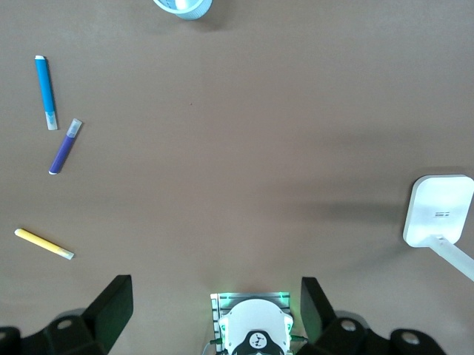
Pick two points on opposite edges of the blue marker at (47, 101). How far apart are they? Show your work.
Actual size ≈ 13.4 cm
Opposite edges: (39, 55), (53, 130)
Apparent size = √((53 - 39)² + (130 - 55)²) = 76 px
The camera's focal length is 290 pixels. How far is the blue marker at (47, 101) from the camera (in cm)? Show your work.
Depth = focal length · actual size / apparent size = 290 · 13.4 / 76 = 51.1 cm
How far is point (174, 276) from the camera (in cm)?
69.1
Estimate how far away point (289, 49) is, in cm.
50.5
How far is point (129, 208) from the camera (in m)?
0.624
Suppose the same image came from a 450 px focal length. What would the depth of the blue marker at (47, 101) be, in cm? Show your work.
Depth = focal length · actual size / apparent size = 450 · 13.4 / 76 = 79.3 cm
